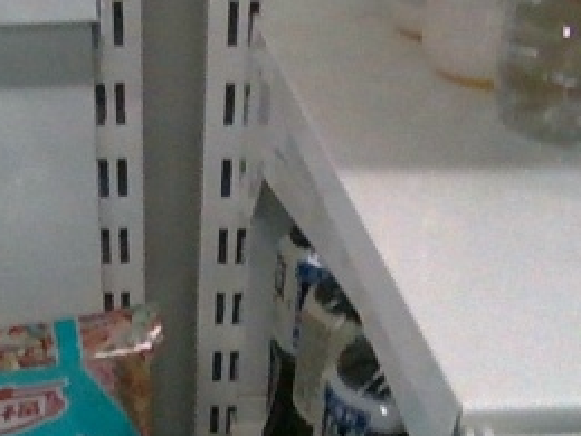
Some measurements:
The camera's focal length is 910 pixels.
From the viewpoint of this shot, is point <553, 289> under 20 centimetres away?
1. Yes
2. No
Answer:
2
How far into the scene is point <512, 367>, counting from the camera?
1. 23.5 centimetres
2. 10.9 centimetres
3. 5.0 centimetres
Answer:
1
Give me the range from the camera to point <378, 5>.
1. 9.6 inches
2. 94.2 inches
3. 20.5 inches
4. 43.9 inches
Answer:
3
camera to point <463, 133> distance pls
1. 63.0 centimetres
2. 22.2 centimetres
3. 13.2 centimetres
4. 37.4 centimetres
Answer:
4
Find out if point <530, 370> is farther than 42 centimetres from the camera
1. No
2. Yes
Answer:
1
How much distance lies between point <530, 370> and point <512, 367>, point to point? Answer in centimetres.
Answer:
0.4 centimetres.
